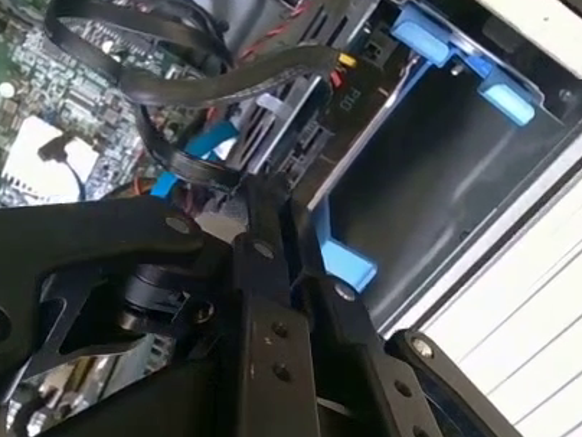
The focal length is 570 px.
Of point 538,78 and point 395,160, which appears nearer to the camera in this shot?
point 538,78

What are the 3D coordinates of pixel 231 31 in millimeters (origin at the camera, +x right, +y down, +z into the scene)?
(-32, -99, 303)

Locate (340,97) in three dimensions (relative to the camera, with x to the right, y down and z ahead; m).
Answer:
(0.015, -0.036, 0.174)

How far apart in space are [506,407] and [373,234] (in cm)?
25.9

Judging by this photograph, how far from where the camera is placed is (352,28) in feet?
0.560

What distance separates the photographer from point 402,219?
240 mm

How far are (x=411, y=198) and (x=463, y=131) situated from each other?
0.110 ft

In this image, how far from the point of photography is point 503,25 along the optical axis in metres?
0.157

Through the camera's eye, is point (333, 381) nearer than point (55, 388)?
Yes

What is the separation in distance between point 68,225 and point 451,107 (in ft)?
0.666

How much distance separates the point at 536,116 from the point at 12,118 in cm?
27.4

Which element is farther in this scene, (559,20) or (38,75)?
(38,75)

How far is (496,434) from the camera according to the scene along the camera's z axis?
10.1 centimetres

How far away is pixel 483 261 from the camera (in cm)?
18.6

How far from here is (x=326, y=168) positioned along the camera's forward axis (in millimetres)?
189

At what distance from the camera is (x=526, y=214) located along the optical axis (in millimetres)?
178

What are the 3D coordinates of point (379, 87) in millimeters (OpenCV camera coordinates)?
(26, -39, 176)

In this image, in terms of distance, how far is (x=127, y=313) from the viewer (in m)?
0.104

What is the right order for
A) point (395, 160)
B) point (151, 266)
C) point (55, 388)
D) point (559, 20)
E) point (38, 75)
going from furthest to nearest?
point (55, 388) → point (38, 75) → point (395, 160) → point (559, 20) → point (151, 266)

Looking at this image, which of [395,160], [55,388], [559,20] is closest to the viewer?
[559,20]

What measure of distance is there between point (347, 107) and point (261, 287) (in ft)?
0.291

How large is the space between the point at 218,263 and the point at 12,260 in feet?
0.146

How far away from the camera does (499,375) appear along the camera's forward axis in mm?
422
